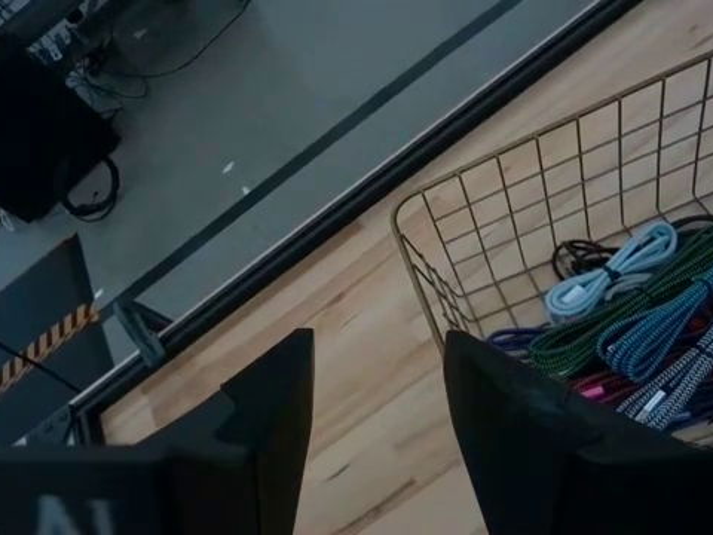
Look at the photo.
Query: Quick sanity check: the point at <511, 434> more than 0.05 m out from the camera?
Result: Yes
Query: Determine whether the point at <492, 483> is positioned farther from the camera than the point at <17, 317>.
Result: No
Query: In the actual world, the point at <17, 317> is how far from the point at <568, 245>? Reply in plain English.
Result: The distance is about 2.31 m.
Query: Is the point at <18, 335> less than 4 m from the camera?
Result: Yes
